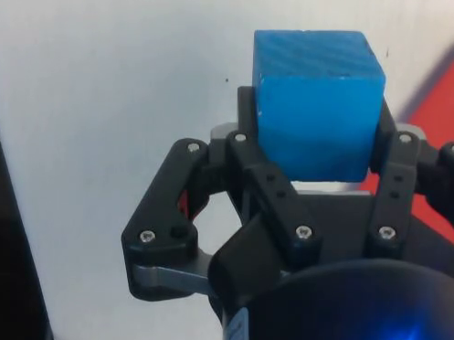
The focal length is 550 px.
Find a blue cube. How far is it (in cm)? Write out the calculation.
Location: (319, 79)
Edge pixels: (256, 105), (381, 106)
Apparent size = sqrt((381 - 256)^2 + (106 - 105)^2) = 125 px
Physical size ≈ 4.1 cm
Distance from the camera = focal length * physical size / apparent size = 550 * 4.1 / 125 = 18.0 cm
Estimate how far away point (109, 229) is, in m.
0.494
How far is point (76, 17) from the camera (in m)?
0.384
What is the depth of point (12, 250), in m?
1.484
